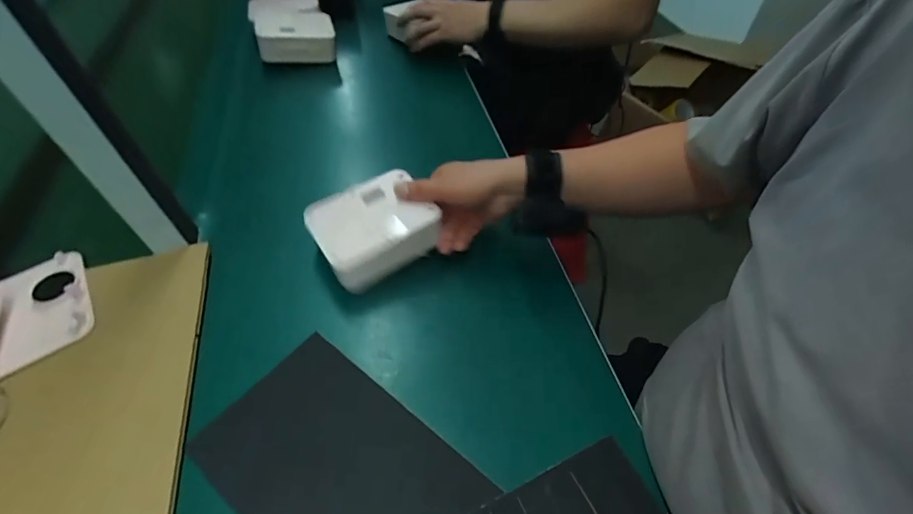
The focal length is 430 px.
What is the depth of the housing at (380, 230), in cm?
46.1
